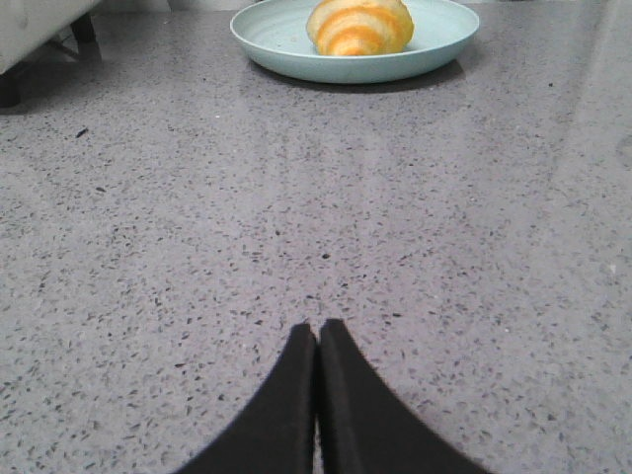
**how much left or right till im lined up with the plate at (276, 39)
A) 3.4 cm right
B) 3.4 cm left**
B

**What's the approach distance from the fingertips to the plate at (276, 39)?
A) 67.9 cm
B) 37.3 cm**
B

